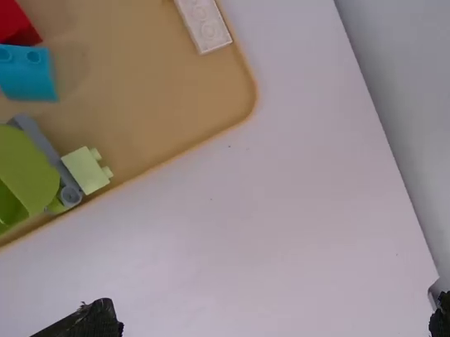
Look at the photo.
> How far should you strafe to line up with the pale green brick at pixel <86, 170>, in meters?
Probably 0.138m to the left.
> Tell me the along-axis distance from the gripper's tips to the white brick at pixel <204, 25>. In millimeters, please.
Still 256mm.
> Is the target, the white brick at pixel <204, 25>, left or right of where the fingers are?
Left, I think.
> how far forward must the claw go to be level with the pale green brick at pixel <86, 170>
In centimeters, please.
15.5cm or so.
